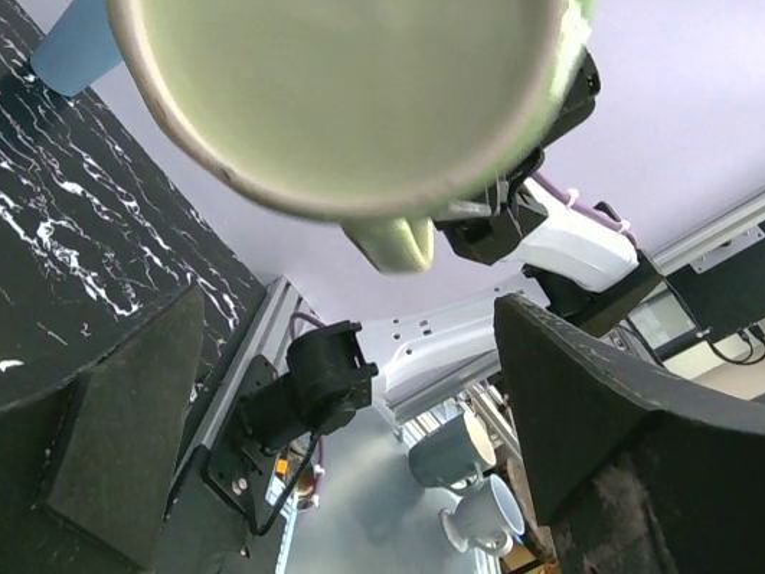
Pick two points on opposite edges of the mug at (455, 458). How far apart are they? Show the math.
True span ≈ 12.2 cm
Endpoints: (419, 483), (487, 436)
Apparent span = √((487 - 419)² + (483 - 436)²) = 83 px
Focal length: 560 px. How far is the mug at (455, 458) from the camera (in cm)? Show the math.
Distance from the camera = focal length × true span / apparent span = 560 × 12.2 / 83 = 82.3 cm
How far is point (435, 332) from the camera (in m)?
0.541
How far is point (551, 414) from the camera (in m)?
0.103
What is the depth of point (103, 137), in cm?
66.8
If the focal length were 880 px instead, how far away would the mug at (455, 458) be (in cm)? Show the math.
Distance from the camera = focal length × true span / apparent span = 880 × 12.2 / 83 = 129.3 cm
